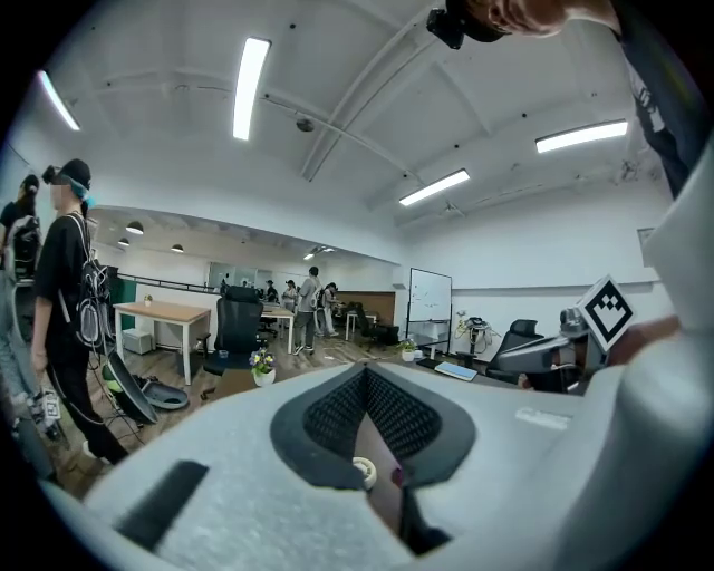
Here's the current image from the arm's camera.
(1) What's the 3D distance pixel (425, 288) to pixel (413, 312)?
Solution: 0.52 metres.
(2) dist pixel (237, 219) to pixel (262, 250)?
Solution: 3.07 metres.
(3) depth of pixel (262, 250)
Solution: 5.15 metres.
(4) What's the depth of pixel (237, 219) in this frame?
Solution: 2.35 metres.
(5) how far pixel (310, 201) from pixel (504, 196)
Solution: 3.69 metres.
